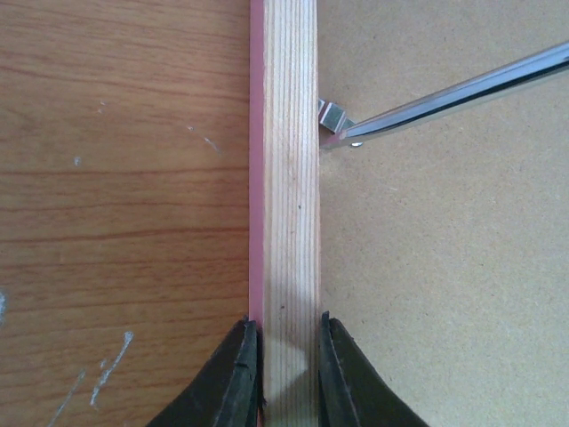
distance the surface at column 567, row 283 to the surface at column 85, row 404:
17.5 centimeters
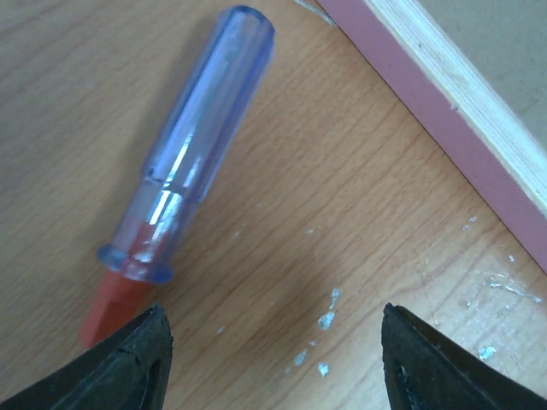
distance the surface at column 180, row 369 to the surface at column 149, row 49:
11.8 centimeters
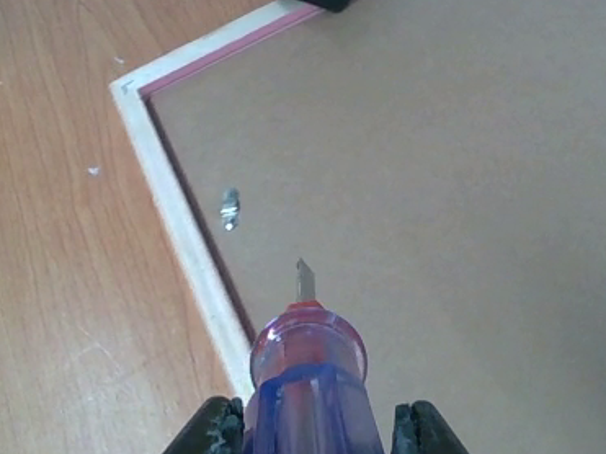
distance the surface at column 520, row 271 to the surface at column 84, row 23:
32.4 centimeters
